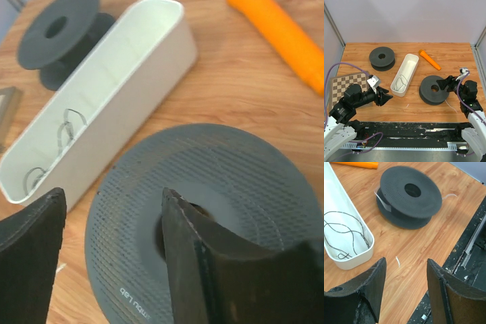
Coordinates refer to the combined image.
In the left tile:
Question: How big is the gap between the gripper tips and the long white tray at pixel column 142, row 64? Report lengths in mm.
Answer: 249 mm

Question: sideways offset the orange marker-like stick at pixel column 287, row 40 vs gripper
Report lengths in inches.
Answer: 7.6 in to the right

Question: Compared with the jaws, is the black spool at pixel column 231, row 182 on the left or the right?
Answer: right

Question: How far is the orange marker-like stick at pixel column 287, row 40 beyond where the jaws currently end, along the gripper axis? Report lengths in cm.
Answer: 23.1 cm

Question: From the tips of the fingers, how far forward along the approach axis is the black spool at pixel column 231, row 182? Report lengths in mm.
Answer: 53 mm

